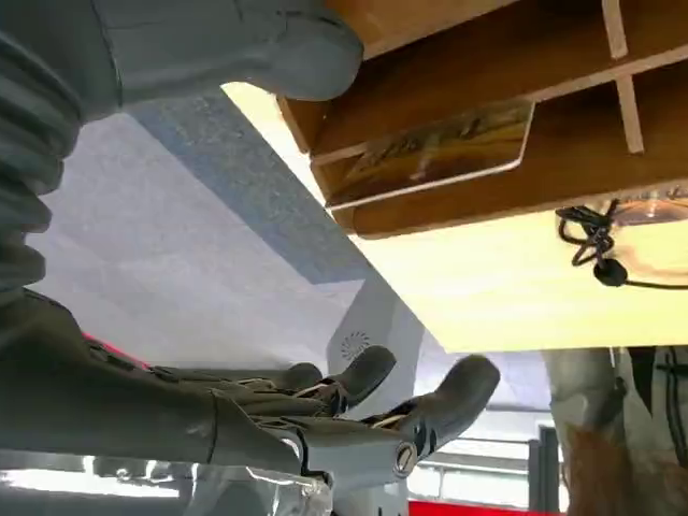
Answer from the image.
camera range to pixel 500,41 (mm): 147
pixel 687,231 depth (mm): 299
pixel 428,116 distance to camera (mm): 141
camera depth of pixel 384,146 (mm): 147
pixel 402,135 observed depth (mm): 144
